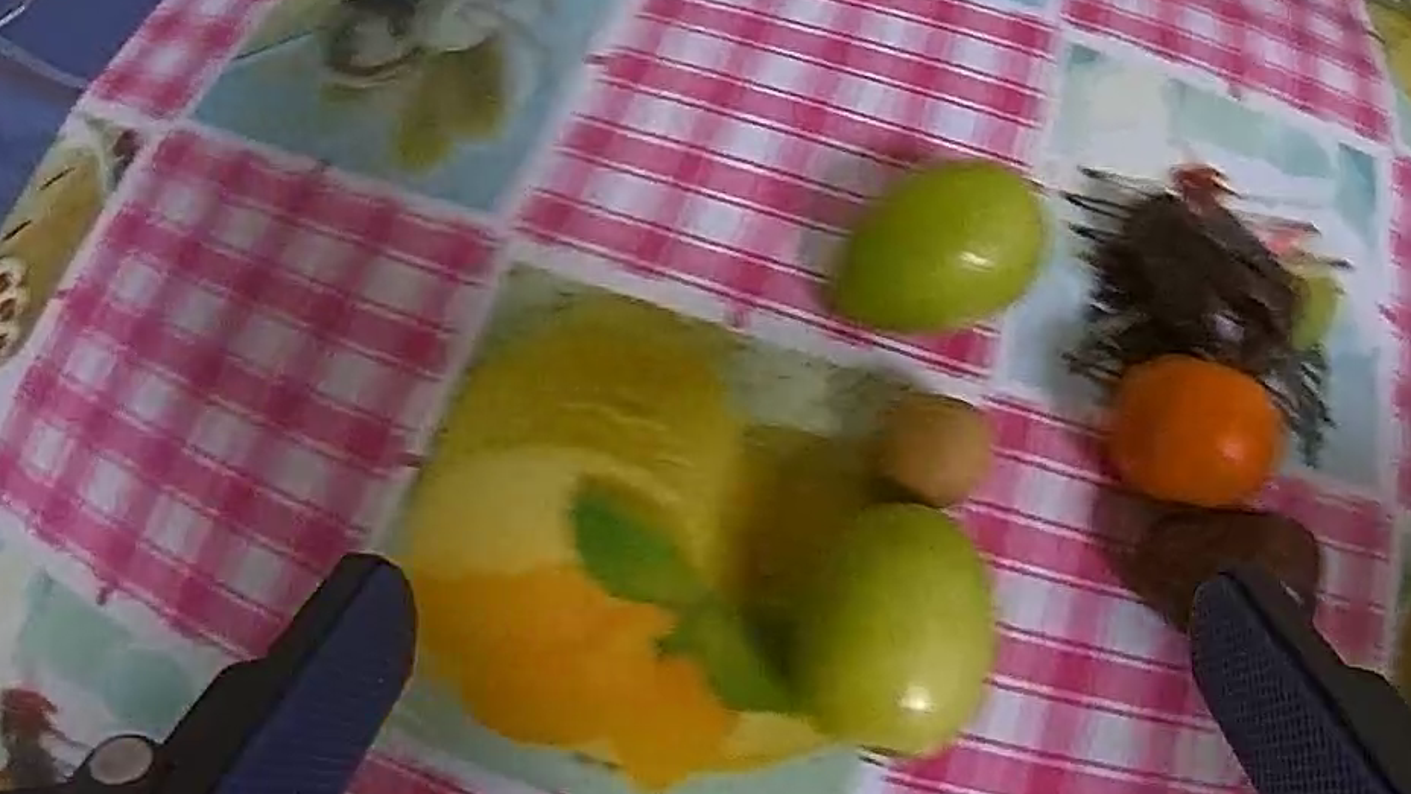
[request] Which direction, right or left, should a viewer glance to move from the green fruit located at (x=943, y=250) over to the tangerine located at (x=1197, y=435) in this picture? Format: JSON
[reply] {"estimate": "right"}
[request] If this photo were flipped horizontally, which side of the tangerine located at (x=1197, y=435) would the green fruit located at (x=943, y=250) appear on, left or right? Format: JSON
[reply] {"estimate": "right"}
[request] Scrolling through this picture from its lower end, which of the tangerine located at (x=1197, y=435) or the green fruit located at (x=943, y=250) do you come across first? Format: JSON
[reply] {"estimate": "the tangerine"}
